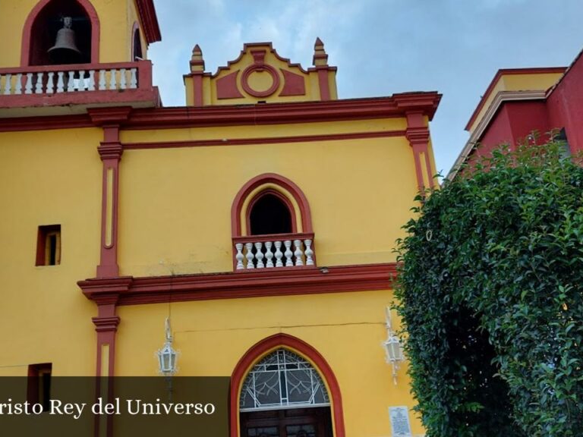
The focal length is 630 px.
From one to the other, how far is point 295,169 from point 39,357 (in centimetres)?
489

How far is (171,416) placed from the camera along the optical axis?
28.8 ft

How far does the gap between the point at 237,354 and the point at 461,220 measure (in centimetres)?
509

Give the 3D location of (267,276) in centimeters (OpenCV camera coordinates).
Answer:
(-36, 87, 941)

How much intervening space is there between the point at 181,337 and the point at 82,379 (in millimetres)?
1530

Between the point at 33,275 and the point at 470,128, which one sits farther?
the point at 470,128

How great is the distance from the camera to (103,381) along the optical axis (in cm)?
880

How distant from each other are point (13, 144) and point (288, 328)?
17.8 feet

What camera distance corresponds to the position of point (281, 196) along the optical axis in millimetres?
10273

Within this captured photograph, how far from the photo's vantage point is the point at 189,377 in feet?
29.4

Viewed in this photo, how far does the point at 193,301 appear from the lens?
9383mm

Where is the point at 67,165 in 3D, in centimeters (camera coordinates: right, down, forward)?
(-364, -87, 1002)

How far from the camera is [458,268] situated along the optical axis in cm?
506

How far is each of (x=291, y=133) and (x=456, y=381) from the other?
5960mm

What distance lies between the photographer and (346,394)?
29.8 feet

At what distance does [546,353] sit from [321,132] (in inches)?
276

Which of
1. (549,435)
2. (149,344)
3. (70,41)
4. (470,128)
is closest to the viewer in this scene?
(549,435)

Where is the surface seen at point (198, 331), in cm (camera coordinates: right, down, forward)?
(-138, 167, 925)

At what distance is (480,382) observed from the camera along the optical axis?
574cm

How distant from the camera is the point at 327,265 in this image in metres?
9.72

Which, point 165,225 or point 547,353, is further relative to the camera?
point 165,225

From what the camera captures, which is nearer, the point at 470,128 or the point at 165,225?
the point at 165,225

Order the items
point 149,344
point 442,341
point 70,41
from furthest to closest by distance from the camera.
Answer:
point 70,41
point 149,344
point 442,341
